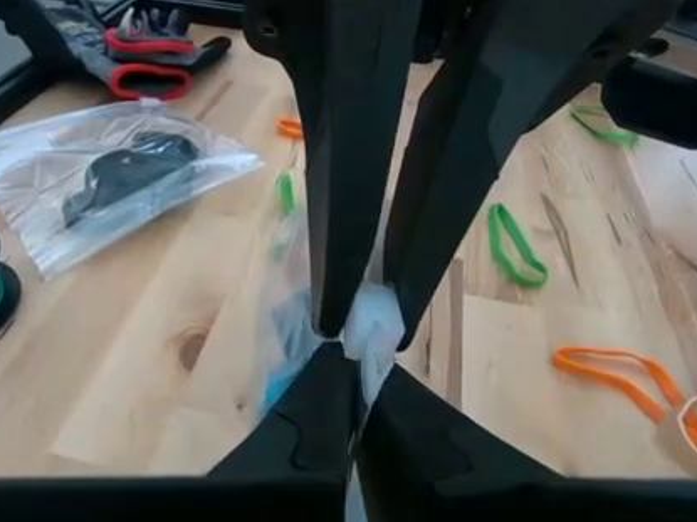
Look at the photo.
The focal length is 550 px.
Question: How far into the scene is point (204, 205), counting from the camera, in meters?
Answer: About 0.36 m from the camera.

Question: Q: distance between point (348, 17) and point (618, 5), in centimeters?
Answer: Approximately 5 cm.

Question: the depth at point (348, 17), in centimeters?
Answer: Its depth is about 9 cm.

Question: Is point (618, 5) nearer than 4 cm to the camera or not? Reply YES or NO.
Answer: NO.

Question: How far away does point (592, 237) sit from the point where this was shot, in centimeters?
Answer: Estimated at 39 cm.

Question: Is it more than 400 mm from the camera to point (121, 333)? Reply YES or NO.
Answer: NO.

